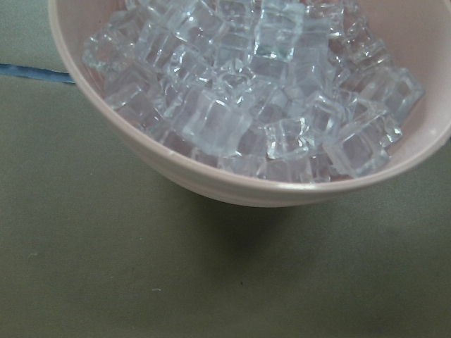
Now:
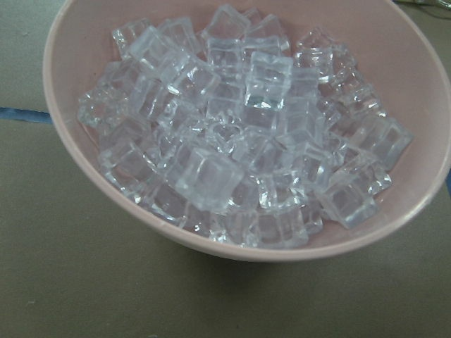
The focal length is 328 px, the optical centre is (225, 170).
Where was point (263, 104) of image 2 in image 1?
[272, 55]
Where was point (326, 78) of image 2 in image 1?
[336, 34]
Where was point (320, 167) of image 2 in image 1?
[330, 121]
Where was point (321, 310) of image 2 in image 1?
[326, 269]
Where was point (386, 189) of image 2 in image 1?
[396, 142]
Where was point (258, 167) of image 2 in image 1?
[267, 117]
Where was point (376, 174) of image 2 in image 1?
[386, 128]
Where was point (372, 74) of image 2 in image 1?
[383, 32]
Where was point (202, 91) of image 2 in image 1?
[210, 41]
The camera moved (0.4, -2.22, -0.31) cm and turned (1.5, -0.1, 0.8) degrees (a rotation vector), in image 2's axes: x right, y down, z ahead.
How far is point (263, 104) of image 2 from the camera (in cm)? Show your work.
Same point in image 1: (272, 55)
Lens distortion: small
Without the rotation = (272, 55) rotated by (-1.5, 0.1, -0.8) degrees = (271, 64)
Parallax in y = 64 - 104 = -40 px
Pixels from centre = 64 - 170 = -106 px
Depth = (focal length * move down - pixels from centre * move ahead) / parallax = (328 * (-2.22) - (-106) * (-0.31)) / (-40) = (-728.16 - 32.86) / (-40) = -761.02 / (-40) = 19.0 cm
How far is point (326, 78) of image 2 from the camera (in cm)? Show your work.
Same point in image 1: (336, 34)
Lens distortion: small
Without the rotation = (336, 34) rotated by (-1.5, 0.1, -0.8) degrees = (334, 42)
Parallax in y = 42 - 78 = -36 px
Pixels from centre = 42 - 170 = -128 px
Depth = (focal length * move down - pixels from centre * move ahead) / parallax = (328 * (-2.22) - (-128) * (-0.31)) / (-36) = (-728.16 - 39.68) / (-36) = -767.84 / (-36) = 21.3 cm
